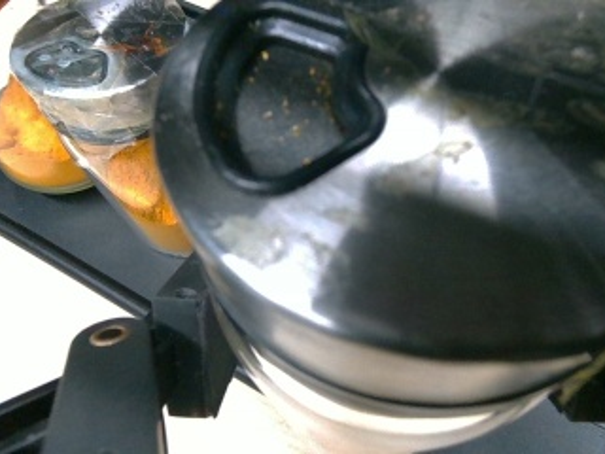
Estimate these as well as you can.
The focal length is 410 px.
Which of the small jar at (80, 57) and the spot at pixel (21, 120) is at the front, depth-wise?
the small jar at (80, 57)

is the spot at pixel (25, 112) behind the spot at pixel (53, 192) depth-wise
(yes/no)
no

Is the spot at pixel (112, 362) nearer to the point the photo was taken from than the spot at pixel (63, 339)? (yes/no)
yes

If I'm looking through this camera, how far away is the spot at pixel (193, 326) in cm? A rough figure will do. Spell it out.
eight centimetres

How far off is the spot at pixel (25, 112) from the spot at pixel (112, 362) in cm? A rough figure will do. Spell it out.
sixteen centimetres

6 centimetres: is the spot at pixel (67, 34) farther than that from the camera? (yes/no)
yes

Please compute the straight-line distance between the spot at pixel (193, 326) and the small jar at (80, 57). [cm] A rough figure will do. Spell it out.
ten centimetres

